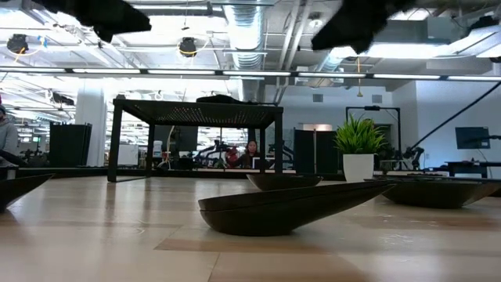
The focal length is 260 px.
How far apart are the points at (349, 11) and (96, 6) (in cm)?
34.8
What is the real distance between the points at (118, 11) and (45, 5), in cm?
10.6
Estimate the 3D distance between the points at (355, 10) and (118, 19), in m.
0.333
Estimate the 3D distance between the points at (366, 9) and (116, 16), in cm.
34.3
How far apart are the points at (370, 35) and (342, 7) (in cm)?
9.7
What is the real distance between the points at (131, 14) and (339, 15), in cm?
29.9
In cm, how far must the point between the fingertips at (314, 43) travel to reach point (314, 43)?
0.8
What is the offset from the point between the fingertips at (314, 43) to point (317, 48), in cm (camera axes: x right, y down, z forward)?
0.6, 0.4, 0.6
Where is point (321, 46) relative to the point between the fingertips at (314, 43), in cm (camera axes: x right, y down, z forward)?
1.2, 0.2, 0.5
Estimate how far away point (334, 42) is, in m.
0.368
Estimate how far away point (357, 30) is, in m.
0.336
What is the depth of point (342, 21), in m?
0.337
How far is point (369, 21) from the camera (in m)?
0.319
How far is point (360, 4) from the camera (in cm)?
32.1
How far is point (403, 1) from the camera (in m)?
0.329
